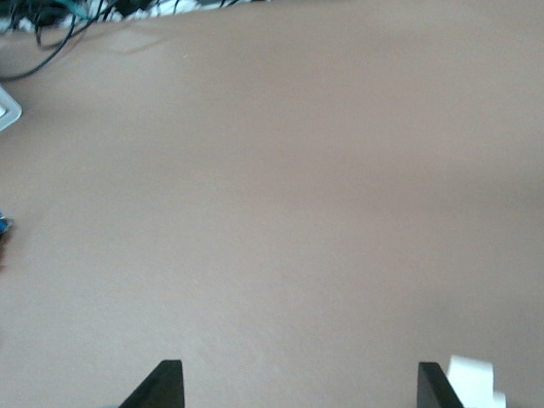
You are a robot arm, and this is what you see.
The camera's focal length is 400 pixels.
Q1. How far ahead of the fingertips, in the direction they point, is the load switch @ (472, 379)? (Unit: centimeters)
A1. around 7.1 centimeters

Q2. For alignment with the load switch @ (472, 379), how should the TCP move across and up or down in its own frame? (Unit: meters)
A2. right 0.099 meters; down 0.032 meters

